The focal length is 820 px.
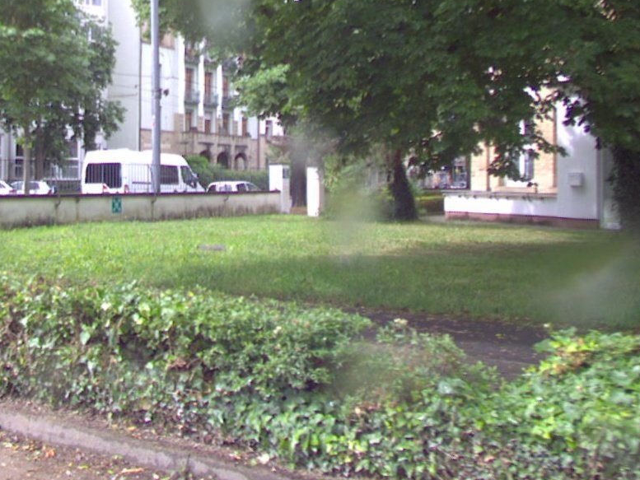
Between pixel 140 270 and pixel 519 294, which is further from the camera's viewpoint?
pixel 140 270

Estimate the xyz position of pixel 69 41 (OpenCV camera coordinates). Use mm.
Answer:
(-7266, -5615, 22921)

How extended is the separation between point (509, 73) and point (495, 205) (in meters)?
13.6

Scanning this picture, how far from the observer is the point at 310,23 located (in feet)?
44.2

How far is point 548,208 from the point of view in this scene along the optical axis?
2417cm

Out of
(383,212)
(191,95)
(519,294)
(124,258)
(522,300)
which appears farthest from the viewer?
(191,95)

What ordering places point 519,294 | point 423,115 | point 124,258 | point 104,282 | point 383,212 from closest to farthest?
point 519,294
point 104,282
point 124,258
point 423,115
point 383,212

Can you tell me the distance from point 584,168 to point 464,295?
52.0ft

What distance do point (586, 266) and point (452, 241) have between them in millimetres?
5424

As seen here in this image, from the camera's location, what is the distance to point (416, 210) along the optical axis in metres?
23.8

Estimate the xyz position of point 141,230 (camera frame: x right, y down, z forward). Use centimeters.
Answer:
(-384, -16, 1753)

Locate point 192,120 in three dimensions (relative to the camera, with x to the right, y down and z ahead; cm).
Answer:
(-1099, -1000, 7052)

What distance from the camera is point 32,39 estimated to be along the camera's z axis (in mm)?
21669

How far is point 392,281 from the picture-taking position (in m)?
9.30

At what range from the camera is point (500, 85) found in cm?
1187

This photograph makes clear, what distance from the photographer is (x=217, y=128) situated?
74.0 metres

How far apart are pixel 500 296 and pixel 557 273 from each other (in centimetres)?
193

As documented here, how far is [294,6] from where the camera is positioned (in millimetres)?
13632

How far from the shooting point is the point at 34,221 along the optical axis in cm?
1736

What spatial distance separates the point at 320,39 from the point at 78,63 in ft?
40.3

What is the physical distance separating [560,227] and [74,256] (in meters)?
12.9

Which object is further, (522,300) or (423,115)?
(423,115)

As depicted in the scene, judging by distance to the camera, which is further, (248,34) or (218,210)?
(218,210)
